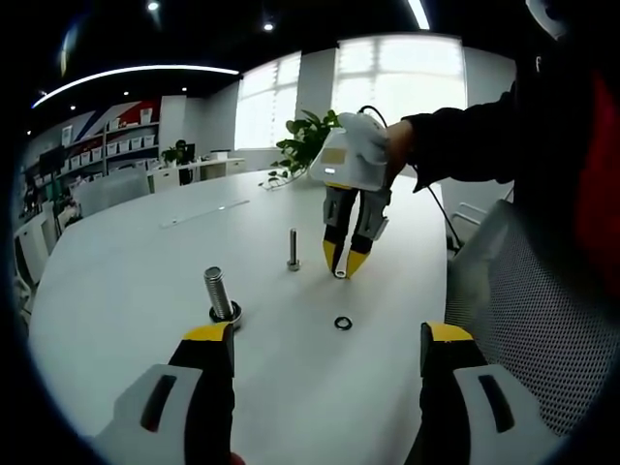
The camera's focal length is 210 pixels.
The vector from the small upright bolt seen at (293, 249) to the large upright bolt seen at (220, 295) has a length of 5 in.
In this image, the depth of the large upright bolt seen at (220, 295) is roughly 7 in.
The depth of the surface at (182, 131) exceeds that of the small washer seen at (340, 274) by 152 in.
The distance of the small washer seen at (340, 274) from the surface at (295, 376) is about 7 in.
